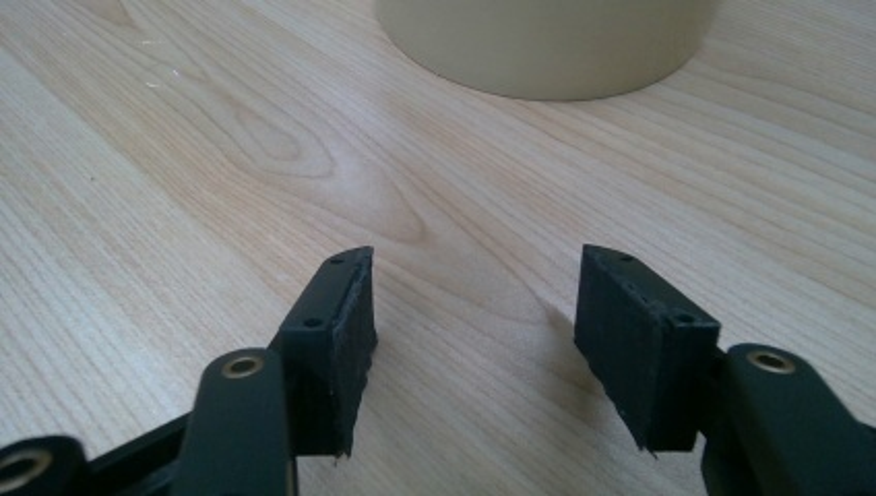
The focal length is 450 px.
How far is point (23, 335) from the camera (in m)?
0.109
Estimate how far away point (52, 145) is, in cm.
14.3
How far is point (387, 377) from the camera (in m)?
0.104
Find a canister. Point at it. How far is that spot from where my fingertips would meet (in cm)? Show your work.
Where the fingertips would meet: pixel (472, 274), depth ~ 11.2 cm
Canister: pixel (538, 42), depth ~ 13.3 cm
Ahead = object depth - fingertip depth = 13.3 - 11.2 = 2.1 cm
Right of the fingertips ~ 2.1 cm
Down from the fingertips ~ -6.8 cm
Total distance = sqrt(ahead**2 + right**2 + down**2) = sqrt(2.1**2 + 2.1**2 + (-6.8)**2) = 7.4 cm
